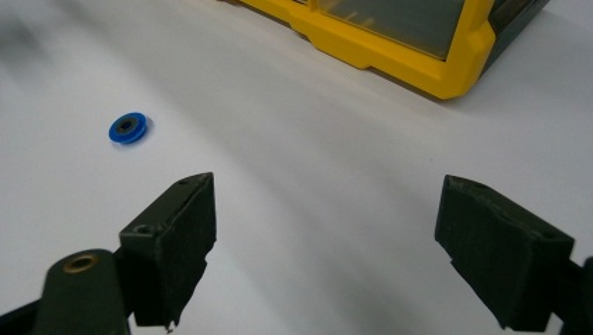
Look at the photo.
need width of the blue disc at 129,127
Roughly 2.8cm.
